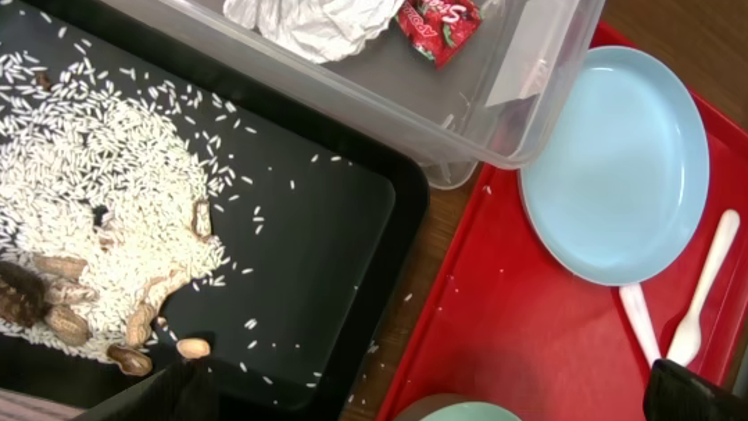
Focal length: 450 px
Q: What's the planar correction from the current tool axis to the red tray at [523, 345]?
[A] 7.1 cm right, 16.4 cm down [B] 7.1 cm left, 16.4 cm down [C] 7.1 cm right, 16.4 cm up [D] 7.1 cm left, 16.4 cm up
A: [A] 7.1 cm right, 16.4 cm down
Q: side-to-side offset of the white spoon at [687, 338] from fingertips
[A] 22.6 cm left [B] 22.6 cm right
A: [B] 22.6 cm right
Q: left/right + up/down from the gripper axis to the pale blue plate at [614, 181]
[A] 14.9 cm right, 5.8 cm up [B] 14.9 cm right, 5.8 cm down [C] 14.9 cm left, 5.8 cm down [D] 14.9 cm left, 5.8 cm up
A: [B] 14.9 cm right, 5.8 cm down
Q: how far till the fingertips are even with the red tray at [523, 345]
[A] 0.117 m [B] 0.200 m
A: [B] 0.200 m
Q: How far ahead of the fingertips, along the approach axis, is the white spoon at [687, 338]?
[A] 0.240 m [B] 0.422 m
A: [A] 0.240 m
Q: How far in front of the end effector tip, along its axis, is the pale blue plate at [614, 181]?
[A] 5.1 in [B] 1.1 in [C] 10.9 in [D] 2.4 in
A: [C] 10.9 in
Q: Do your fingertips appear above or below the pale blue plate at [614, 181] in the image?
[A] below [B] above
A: [A] below
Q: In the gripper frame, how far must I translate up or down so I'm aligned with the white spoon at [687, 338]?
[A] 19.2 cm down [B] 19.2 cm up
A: [A] 19.2 cm down
